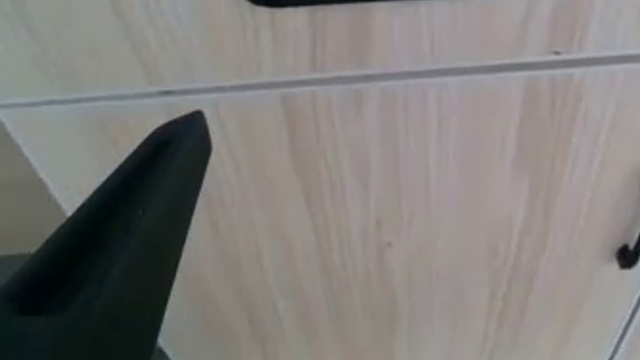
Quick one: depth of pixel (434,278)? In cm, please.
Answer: 58.1 centimeters
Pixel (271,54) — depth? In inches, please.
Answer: 14.2 inches
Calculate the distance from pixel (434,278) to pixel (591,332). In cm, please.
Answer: 24.0 centimeters
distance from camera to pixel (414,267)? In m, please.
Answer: 0.565 meters
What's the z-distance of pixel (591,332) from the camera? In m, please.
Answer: 0.685 meters
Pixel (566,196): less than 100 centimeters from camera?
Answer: Yes
